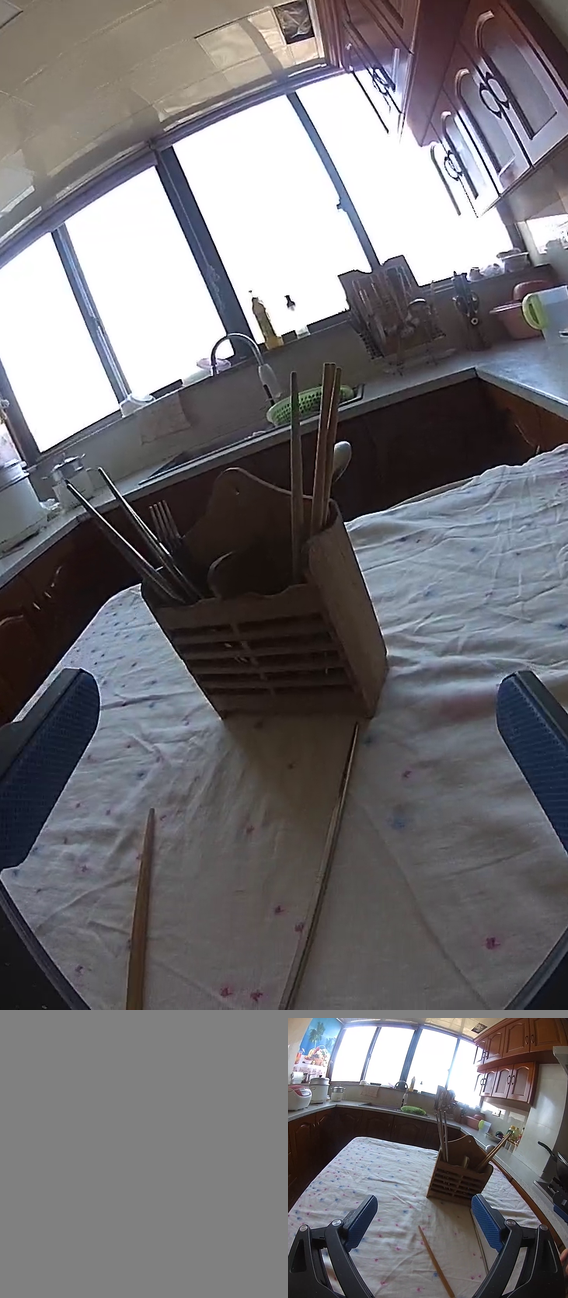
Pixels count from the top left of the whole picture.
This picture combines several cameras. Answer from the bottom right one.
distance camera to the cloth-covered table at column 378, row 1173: 39cm.
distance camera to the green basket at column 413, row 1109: 137cm.
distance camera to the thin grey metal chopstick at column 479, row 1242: 25cm.
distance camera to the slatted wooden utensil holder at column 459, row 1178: 32cm.
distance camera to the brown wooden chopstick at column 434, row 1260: 19cm.
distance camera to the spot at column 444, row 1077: 179cm.
